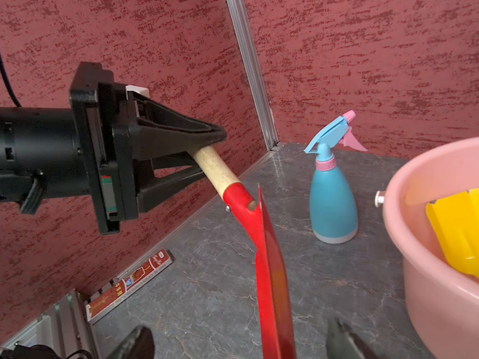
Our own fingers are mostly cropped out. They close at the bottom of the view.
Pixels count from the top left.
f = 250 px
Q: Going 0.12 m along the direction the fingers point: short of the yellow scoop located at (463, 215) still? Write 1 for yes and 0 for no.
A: 1
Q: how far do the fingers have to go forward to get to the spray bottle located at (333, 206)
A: 30.6 cm.
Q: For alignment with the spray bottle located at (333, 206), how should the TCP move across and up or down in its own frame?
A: 16.0 cm to the right, then 11.0 cm down.
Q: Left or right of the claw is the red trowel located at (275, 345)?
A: Right.
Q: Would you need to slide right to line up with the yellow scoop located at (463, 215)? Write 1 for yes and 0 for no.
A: 1
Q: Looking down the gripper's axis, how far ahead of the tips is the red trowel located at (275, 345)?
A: 1.1 cm.
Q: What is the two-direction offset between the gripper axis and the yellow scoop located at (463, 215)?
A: 26.7 cm to the right, then 6.1 cm down.
